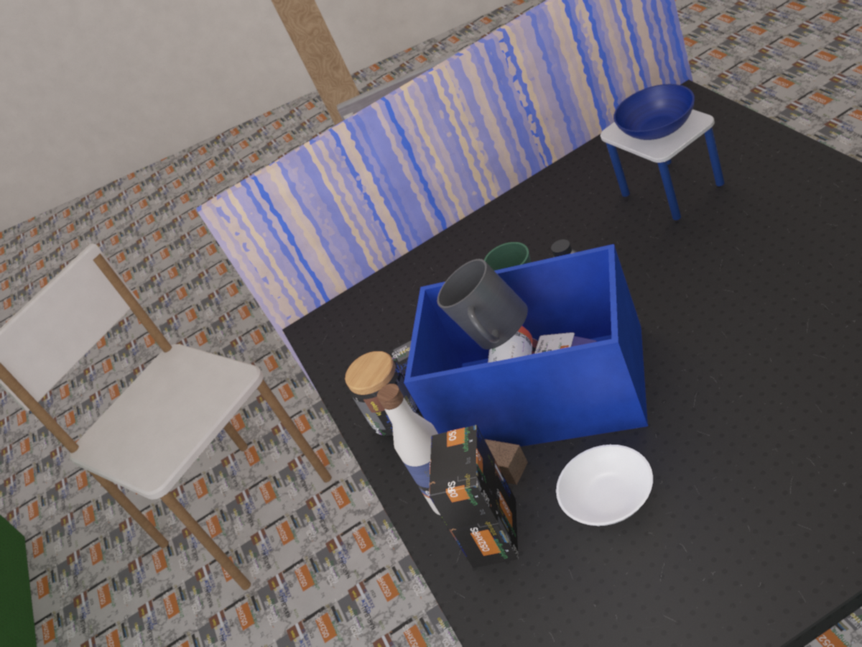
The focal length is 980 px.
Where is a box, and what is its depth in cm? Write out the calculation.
Position in the image: (473, 497)
Edge pixels: (438, 433), (505, 561)
Apparent size = √((505 − 438)² + (561 − 433)²) = 144 px
True size ≈ 19.0 cm
Depth = focal length × true size / apparent size = 980 × 19.0 / 144 = 129.3 cm
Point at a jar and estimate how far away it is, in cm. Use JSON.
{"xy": [368, 384], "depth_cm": 146.4}
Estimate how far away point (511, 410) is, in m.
1.366
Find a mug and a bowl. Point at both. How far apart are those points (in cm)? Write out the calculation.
Mug: pixel (484, 305), depth ≈ 136.1 cm
Bowl: pixel (604, 484), depth ≈ 130.9 cm
Difference across the image ≈ 28.8 cm
Depth difference = 136.1 − 130.9 = 5.2 cm
Distance = √(difference across the image² + depth difference²) = √(28.8² + 5.2²) = 29.3 cm
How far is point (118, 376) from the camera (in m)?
3.664
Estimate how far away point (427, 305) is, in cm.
148.4
